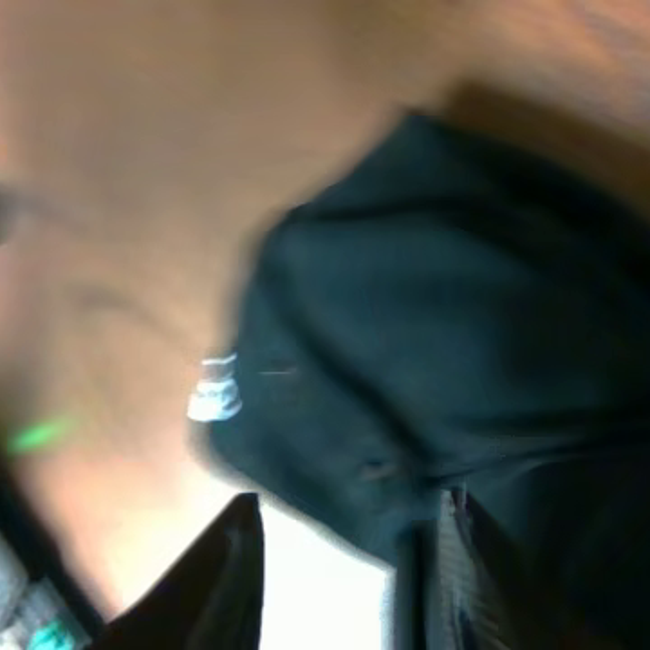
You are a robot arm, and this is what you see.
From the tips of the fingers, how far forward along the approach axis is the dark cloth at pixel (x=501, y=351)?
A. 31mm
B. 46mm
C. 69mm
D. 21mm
C

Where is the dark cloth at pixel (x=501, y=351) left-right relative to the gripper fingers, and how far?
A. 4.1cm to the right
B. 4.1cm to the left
A

